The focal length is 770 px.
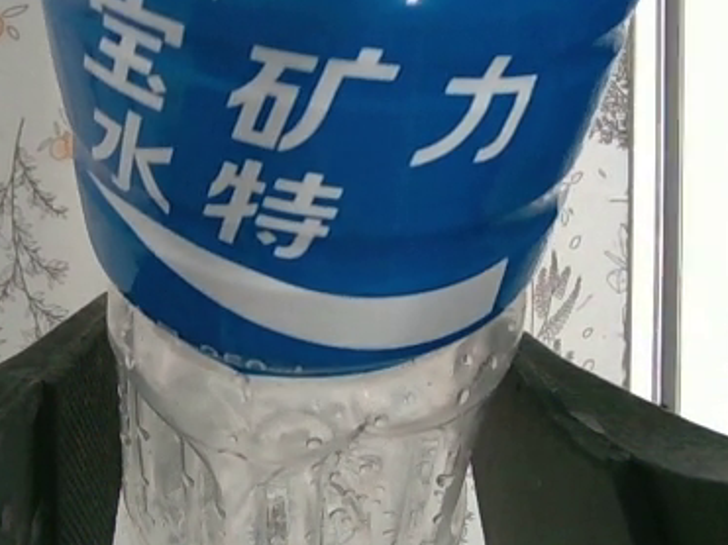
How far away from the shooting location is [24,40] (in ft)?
0.966

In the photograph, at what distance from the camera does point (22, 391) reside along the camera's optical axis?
0.311 ft

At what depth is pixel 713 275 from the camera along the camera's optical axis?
30.6 cm

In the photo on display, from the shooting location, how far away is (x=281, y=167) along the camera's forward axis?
0.065 m

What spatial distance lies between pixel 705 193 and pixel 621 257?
0.041 metres

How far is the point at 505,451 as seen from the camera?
11.5 centimetres

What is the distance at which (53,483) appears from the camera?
0.325 feet

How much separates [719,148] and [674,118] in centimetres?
2.0

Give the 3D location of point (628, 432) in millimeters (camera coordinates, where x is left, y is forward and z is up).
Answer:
(-28, 86, -17)

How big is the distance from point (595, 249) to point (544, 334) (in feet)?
0.124

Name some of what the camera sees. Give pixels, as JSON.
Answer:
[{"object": "blue-labelled bottle", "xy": [346, 195]}]

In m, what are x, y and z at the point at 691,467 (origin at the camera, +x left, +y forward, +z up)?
(-0.029, 0.072, -0.017)

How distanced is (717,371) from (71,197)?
259 millimetres

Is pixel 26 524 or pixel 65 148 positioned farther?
pixel 65 148

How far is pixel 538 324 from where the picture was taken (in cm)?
30.4

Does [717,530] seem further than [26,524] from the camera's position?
No

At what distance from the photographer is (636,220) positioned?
0.305 m
